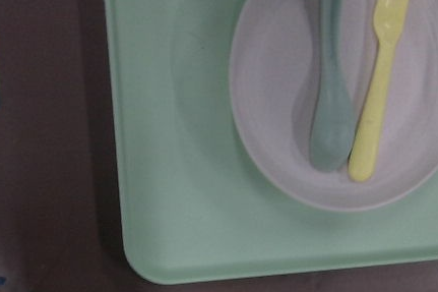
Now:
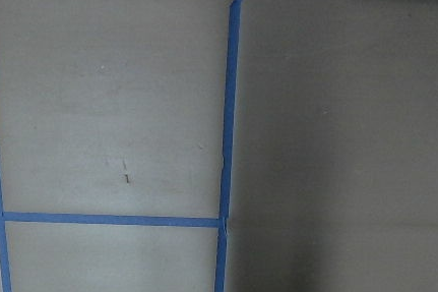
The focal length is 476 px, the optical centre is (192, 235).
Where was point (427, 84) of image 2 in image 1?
out of view
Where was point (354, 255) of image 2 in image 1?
out of view
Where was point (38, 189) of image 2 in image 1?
out of view
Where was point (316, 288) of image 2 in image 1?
out of view
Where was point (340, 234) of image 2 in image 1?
out of view
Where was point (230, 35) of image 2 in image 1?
out of view
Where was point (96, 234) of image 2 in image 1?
out of view
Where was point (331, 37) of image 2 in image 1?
out of view
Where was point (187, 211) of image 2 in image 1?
out of view
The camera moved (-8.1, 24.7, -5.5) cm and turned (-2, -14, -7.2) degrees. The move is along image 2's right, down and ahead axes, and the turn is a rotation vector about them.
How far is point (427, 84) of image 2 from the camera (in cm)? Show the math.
Match in image 1: out of view, so can't triangulate
Estimated depth ≈ 44.9 cm
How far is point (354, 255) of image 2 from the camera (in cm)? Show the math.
Match in image 1: out of view, so can't triangulate
Estimated depth ≈ 50.2 cm
